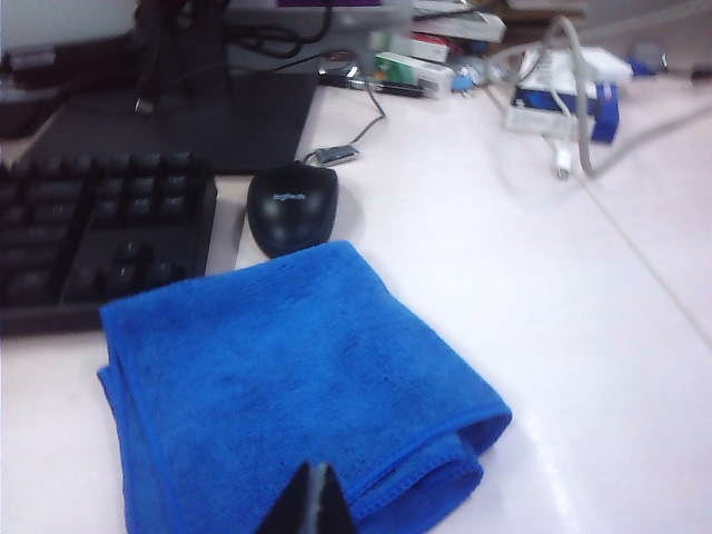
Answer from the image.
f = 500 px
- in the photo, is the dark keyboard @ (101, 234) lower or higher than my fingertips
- Higher.
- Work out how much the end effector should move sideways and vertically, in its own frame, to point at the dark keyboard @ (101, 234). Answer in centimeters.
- 14.7 centimeters to the left, then 4.7 centimeters down.
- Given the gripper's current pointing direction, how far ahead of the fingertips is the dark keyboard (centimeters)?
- 20.4 centimeters.
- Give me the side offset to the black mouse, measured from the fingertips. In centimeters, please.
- 4.0 centimeters to the left.
